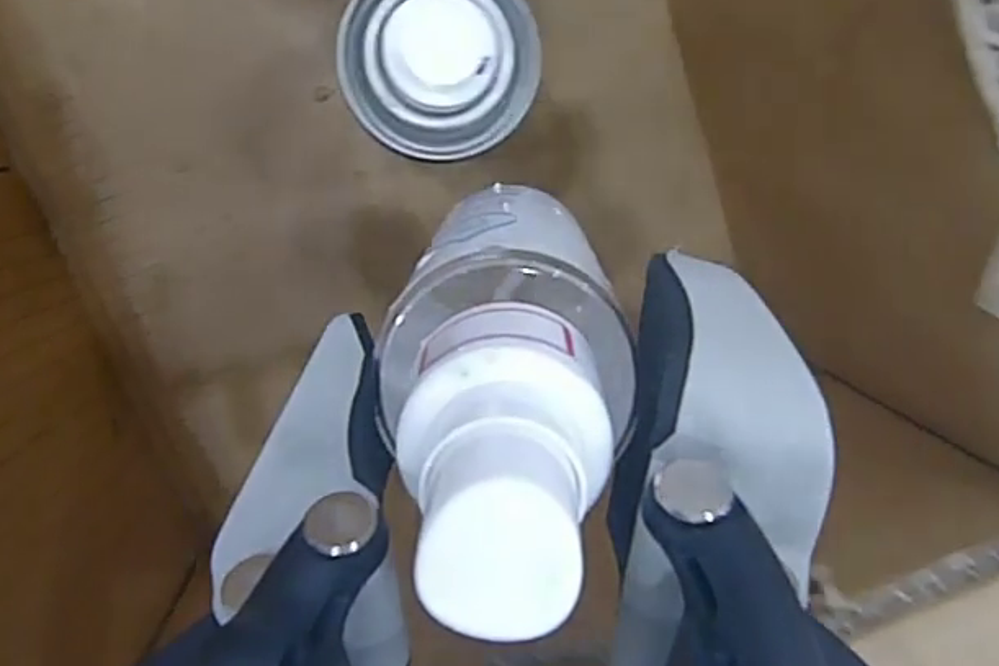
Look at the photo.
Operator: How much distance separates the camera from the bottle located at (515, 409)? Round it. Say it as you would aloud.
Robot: Eight centimetres
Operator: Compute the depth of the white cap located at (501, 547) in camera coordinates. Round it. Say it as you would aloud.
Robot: Seven centimetres
